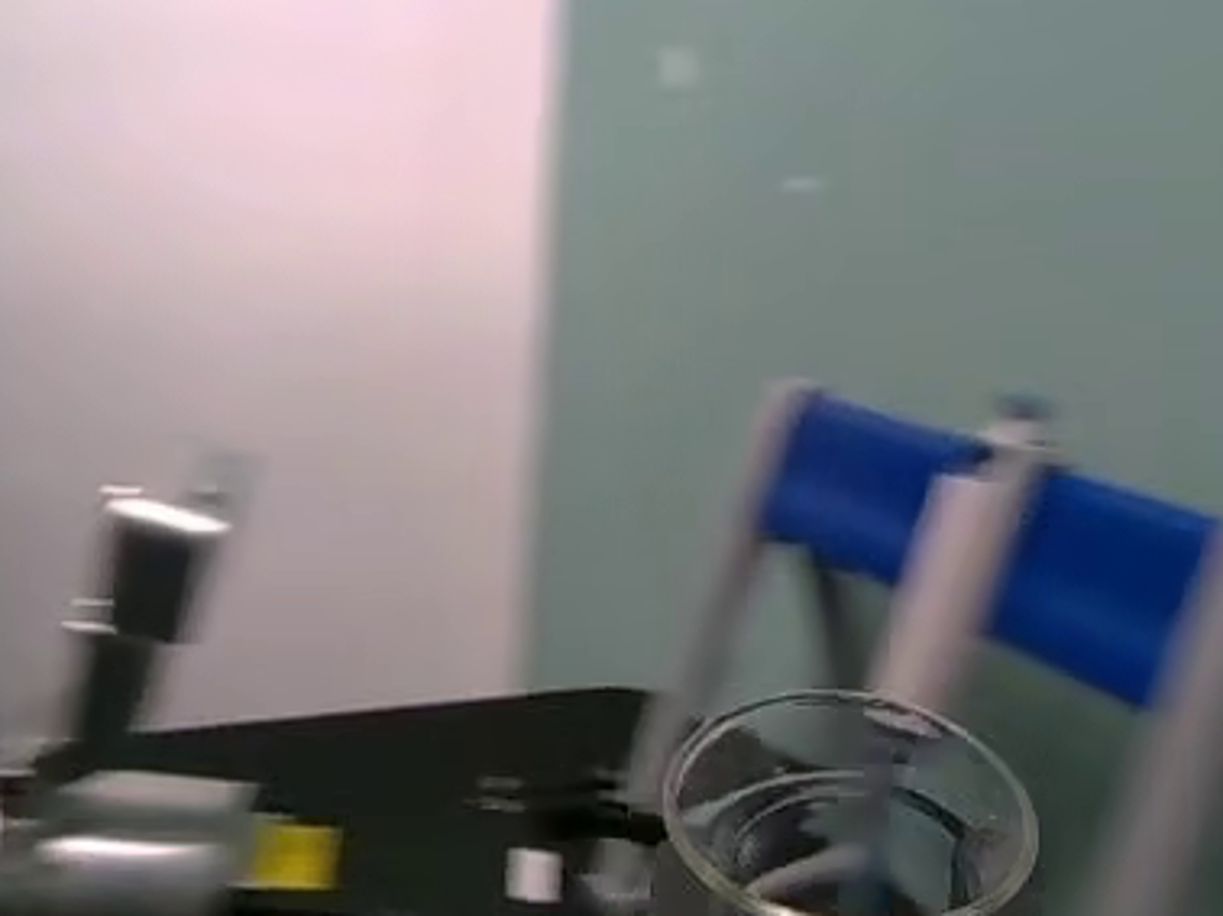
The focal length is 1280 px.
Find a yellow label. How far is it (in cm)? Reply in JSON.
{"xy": [292, 852], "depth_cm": 40.0}
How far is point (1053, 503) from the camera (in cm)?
47.2
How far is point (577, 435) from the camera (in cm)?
106.7
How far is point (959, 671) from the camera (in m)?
0.48
